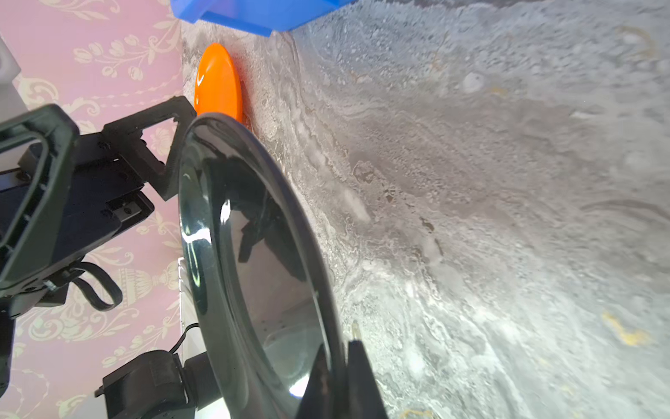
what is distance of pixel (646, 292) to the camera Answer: 11.7 centimetres
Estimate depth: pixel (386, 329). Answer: 22.2 centimetres
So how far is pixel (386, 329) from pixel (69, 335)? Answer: 65.5 centimetres
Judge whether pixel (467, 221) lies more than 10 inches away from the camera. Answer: no
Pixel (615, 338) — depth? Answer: 12.6 centimetres
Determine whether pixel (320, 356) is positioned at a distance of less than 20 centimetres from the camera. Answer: yes
